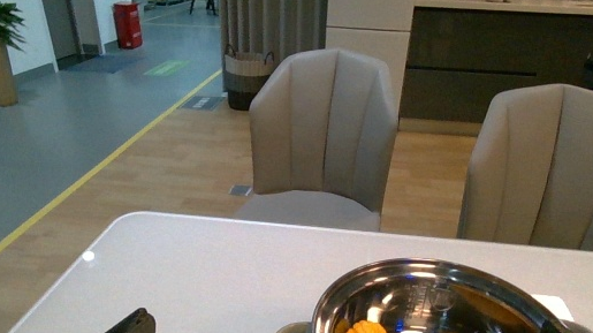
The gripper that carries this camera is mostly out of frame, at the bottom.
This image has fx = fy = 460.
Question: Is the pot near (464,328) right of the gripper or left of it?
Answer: right

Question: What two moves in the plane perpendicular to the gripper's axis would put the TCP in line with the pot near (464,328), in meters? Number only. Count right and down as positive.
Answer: (0.162, 0.257)

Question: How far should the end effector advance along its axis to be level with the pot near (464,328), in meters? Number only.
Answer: 0.287

